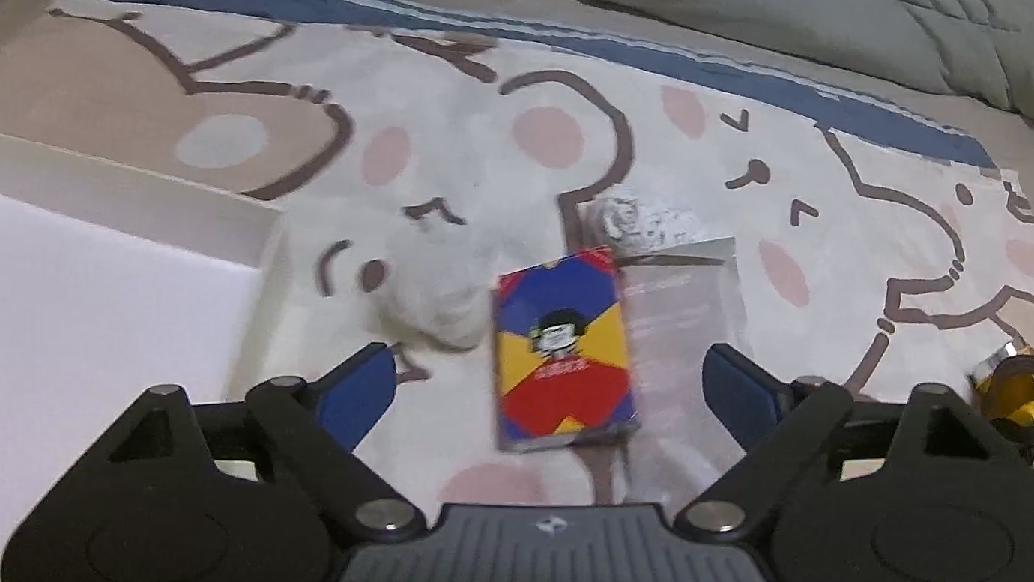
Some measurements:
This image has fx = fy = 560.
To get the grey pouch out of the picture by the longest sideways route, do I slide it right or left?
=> left
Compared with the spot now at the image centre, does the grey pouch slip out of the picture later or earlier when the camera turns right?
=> later
